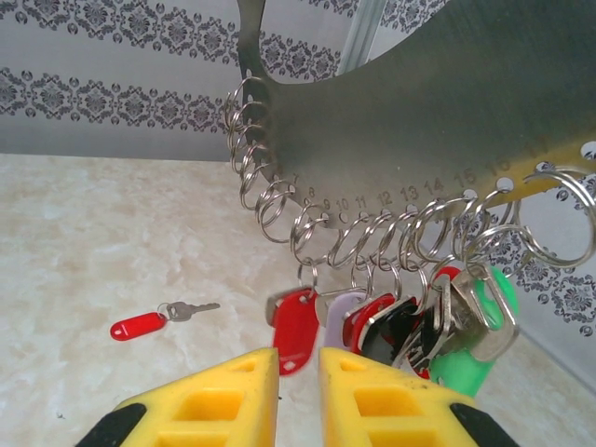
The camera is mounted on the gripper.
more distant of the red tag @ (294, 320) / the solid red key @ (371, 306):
The red tag.
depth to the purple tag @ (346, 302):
0.14 meters.
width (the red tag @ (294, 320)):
0.02 meters.
